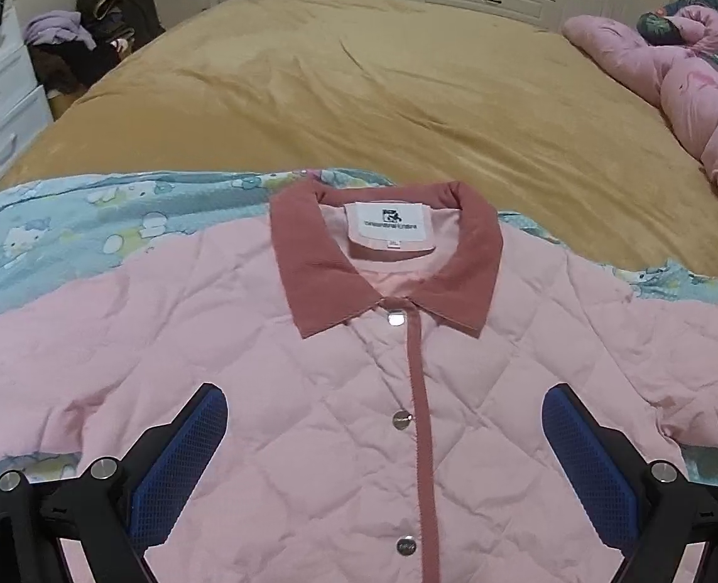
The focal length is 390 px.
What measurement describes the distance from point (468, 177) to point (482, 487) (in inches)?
15.30

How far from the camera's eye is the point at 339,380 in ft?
0.997

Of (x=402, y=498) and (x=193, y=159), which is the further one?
(x=193, y=159)

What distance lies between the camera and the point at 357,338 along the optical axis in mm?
326

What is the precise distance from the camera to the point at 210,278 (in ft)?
1.125

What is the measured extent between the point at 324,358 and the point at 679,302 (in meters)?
0.445

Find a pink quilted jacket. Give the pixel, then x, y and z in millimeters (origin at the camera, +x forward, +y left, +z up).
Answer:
[319,418], at (285, 31, -97)

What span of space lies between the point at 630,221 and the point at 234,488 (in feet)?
1.980

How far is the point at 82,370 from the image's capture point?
0.886ft

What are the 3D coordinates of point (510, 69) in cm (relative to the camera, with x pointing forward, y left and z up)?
(78.6, -36.6, 54.8)

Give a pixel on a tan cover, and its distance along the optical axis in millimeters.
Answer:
[382, 85], 648 millimeters

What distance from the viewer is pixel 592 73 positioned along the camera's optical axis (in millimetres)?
894

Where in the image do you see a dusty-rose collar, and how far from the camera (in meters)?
(382, 255), 0.376 meters

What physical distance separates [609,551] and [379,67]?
2.811 ft

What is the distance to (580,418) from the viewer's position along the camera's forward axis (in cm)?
8.5

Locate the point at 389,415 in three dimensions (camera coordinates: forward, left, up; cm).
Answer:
(28.9, -2.3, -9.7)

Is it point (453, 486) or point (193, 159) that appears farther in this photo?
point (193, 159)

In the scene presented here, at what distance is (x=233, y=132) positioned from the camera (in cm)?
53.5

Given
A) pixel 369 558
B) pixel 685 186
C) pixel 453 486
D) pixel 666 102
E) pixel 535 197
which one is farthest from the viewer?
pixel 666 102

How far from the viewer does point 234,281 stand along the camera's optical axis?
0.344 m

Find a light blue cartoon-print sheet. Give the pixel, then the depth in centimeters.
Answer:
(56, 235), 39.7 centimeters
